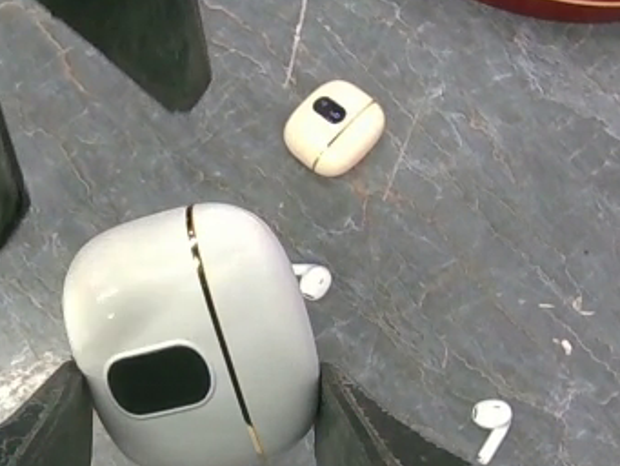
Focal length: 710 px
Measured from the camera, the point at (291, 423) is 132 millimeters away.
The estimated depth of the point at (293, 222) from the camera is 392 millimeters.
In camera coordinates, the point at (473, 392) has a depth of 371 millimeters.
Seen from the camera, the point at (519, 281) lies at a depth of 398 millimeters.
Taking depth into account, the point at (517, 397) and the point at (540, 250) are 84 millimeters apart.
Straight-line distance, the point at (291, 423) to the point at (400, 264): 265 millimeters.
